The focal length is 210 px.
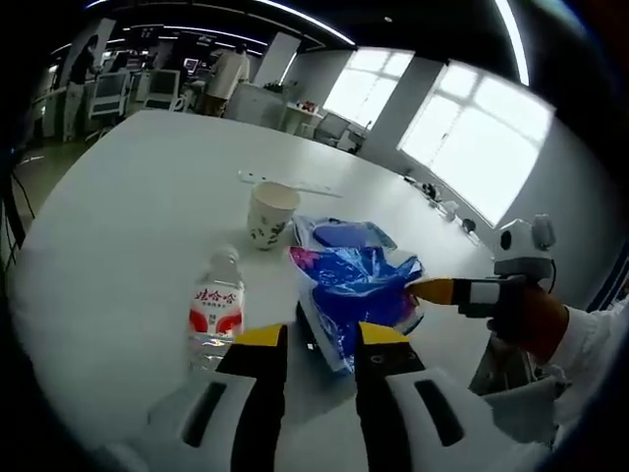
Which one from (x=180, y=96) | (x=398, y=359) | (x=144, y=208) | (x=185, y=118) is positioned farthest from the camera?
(x=180, y=96)

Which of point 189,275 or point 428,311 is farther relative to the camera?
point 428,311

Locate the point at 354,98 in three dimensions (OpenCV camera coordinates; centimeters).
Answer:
(64.2, -260.6, 336.2)

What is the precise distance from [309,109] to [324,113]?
36.30 inches

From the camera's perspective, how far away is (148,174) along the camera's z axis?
0.288 m

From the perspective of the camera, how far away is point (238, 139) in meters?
0.622

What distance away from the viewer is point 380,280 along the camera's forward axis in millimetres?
173

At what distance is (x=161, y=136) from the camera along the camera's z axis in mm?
420

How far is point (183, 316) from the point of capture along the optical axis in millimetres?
166

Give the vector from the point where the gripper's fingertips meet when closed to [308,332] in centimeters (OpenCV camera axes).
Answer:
(-1.2, 6.4, 9.7)

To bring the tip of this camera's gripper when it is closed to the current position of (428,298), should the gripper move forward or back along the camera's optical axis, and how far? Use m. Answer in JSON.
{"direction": "forward", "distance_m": 0.047}

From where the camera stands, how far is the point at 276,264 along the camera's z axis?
286 millimetres

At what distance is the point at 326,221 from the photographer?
0.421m

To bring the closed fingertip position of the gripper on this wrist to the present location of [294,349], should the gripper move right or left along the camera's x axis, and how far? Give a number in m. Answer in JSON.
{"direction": "left", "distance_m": 0.026}

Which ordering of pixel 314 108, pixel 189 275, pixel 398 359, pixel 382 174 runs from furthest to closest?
pixel 314 108
pixel 382 174
pixel 189 275
pixel 398 359

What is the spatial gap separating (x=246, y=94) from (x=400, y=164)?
2.194 meters

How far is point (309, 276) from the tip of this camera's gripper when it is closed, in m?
0.037

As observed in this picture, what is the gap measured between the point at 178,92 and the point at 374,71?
3.323 m

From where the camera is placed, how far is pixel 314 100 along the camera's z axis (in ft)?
14.136

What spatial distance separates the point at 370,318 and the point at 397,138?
3.094 meters

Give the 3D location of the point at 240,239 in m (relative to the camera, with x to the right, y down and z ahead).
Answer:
(-0.119, 0.008, 0.289)

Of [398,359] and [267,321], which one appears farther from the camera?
[267,321]

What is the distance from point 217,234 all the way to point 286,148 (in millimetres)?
564

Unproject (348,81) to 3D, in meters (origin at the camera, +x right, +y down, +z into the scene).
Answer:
(0.572, -3.188, 3.452)

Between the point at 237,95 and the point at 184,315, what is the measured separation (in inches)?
63.23

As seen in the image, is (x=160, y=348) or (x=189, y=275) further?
(x=189, y=275)

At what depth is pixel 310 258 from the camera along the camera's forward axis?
16.8cm
